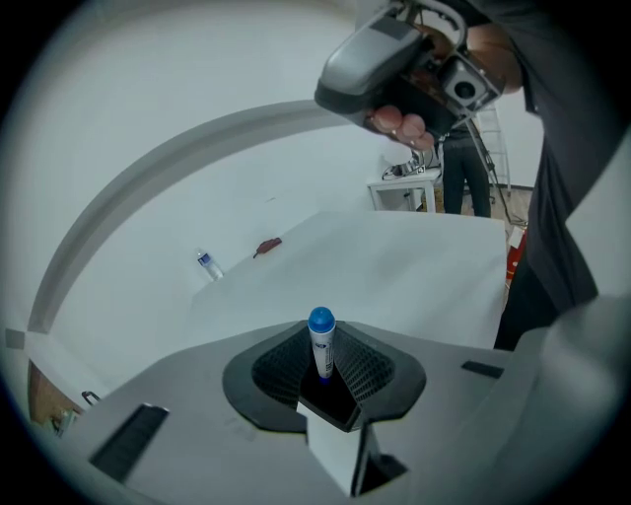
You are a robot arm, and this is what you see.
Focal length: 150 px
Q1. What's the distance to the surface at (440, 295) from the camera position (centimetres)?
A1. ~20.1 cm

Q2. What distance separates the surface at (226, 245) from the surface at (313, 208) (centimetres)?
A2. ~56.6 cm

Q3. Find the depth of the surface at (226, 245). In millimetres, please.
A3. ~713 mm

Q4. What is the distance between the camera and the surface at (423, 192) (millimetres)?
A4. ~1678 mm

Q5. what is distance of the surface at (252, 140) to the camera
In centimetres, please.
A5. ~64.9 cm

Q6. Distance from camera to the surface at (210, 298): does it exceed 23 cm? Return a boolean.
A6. true

